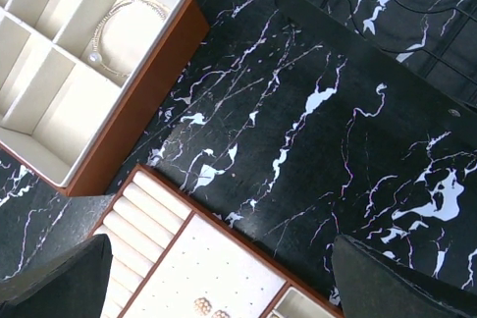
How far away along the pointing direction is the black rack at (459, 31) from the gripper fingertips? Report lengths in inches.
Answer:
I'd say 8 inches.
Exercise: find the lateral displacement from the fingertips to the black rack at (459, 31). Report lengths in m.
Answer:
Approximately 0.18 metres to the right.
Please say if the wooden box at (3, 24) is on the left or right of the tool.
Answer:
That's left.
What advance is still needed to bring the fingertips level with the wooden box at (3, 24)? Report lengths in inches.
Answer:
9 inches forward.
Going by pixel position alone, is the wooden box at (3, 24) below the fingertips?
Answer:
No.
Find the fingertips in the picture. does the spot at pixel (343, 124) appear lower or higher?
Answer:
In the picture, the spot at pixel (343, 124) appears higher than the fingertips.
